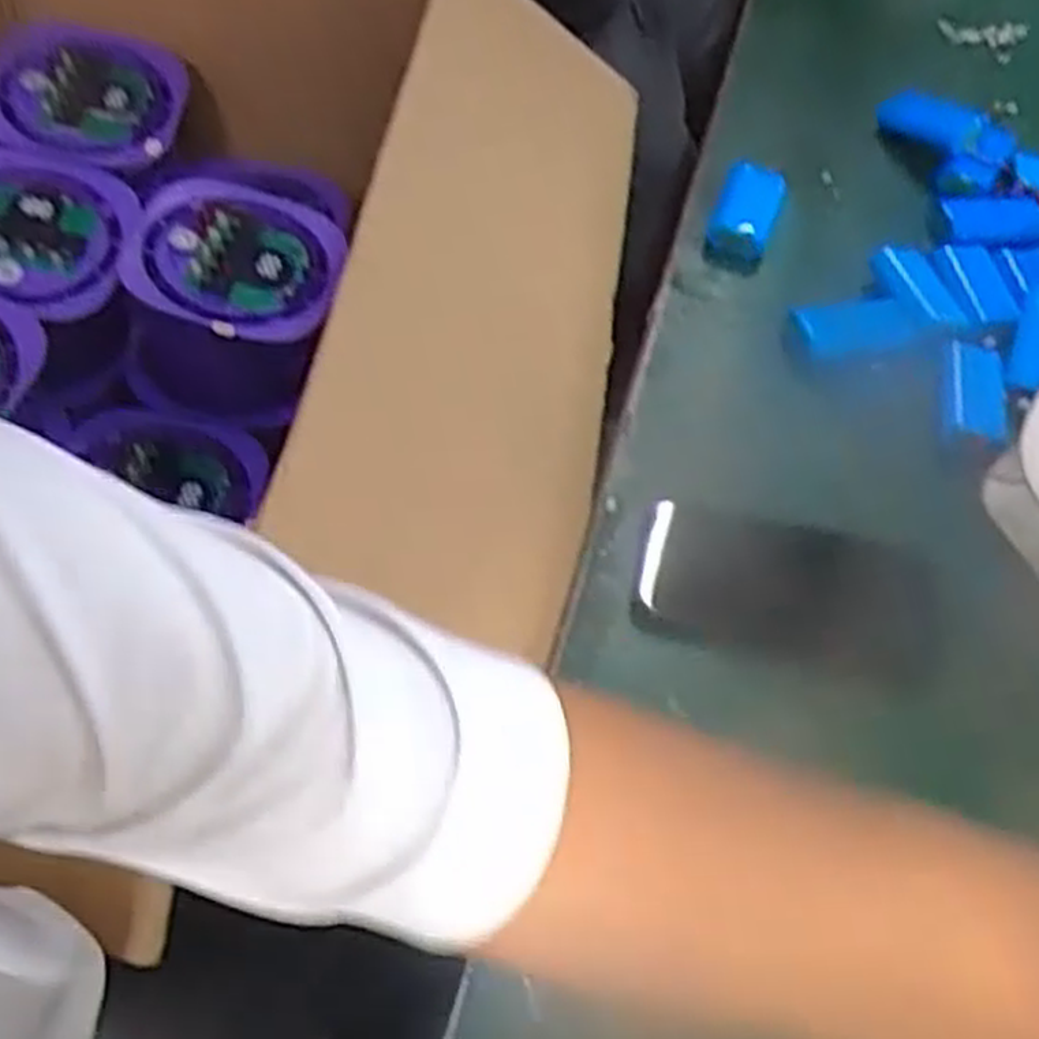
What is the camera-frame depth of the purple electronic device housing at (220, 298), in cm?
77.4
